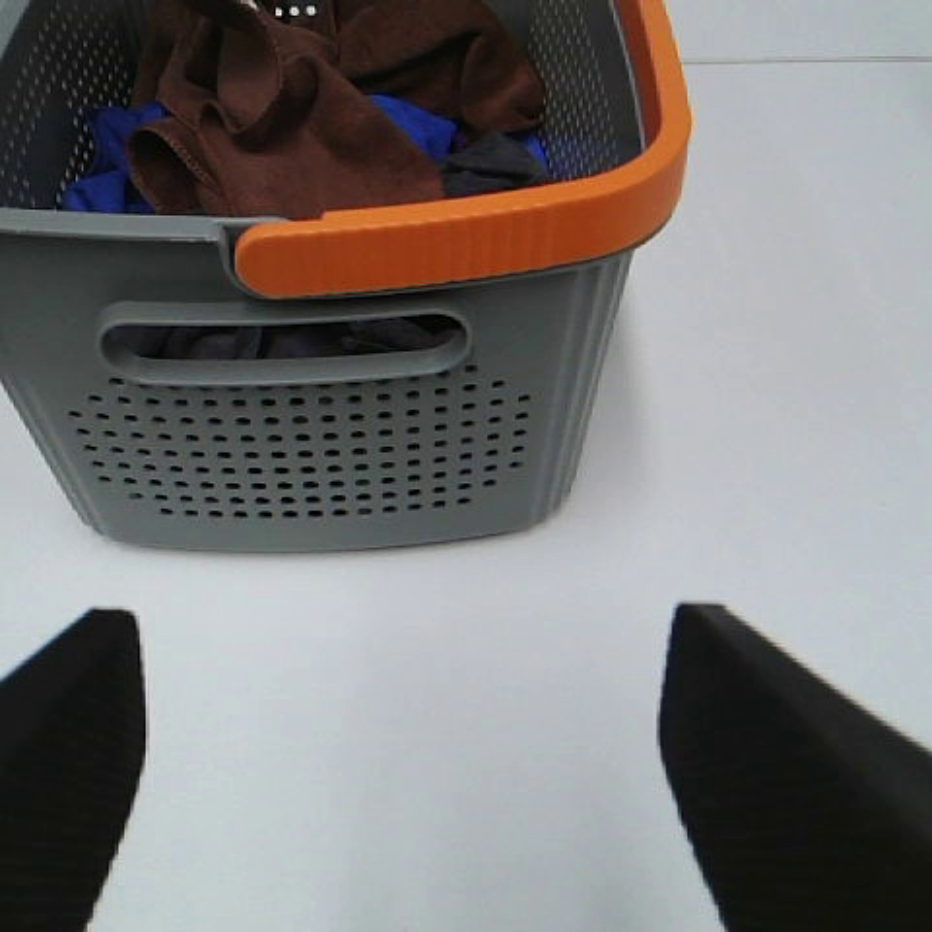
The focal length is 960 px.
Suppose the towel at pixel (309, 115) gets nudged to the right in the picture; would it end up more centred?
yes
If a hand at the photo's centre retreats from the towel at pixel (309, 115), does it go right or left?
right
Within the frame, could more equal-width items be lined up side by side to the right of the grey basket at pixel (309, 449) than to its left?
yes
